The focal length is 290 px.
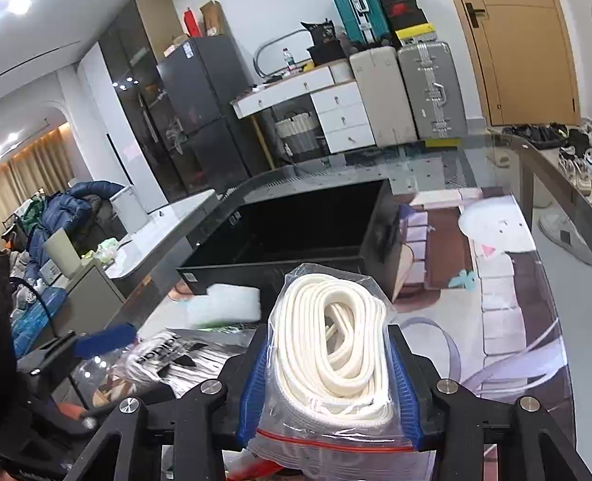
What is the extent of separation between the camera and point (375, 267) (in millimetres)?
183

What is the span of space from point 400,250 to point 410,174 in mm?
268

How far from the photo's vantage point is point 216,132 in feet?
7.39

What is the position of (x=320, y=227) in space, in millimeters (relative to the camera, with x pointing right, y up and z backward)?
(25, 14, -302)

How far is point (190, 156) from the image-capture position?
2613 mm

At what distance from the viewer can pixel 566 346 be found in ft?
0.38

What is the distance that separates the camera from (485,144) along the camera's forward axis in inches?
19.15

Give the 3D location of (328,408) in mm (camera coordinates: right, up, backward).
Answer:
(11, -60, -90)

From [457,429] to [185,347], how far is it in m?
0.18

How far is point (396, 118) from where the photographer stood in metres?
1.71

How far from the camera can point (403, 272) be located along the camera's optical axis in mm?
245

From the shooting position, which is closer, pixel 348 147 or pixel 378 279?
pixel 378 279

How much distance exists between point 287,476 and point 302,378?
0.09 m

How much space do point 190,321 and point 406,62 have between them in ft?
6.10

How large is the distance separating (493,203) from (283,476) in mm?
339

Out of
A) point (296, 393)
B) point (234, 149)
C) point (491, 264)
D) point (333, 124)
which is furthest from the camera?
point (234, 149)

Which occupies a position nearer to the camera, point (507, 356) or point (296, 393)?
point (296, 393)

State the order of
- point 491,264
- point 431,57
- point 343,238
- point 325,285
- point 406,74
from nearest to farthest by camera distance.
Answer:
point 325,285 → point 491,264 → point 343,238 → point 431,57 → point 406,74

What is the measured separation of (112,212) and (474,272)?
2.04m

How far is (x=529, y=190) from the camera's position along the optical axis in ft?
0.94

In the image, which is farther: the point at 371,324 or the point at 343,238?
the point at 343,238

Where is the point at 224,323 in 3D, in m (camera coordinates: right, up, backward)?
(-0.051, -0.057, -0.191)

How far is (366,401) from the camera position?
91 millimetres
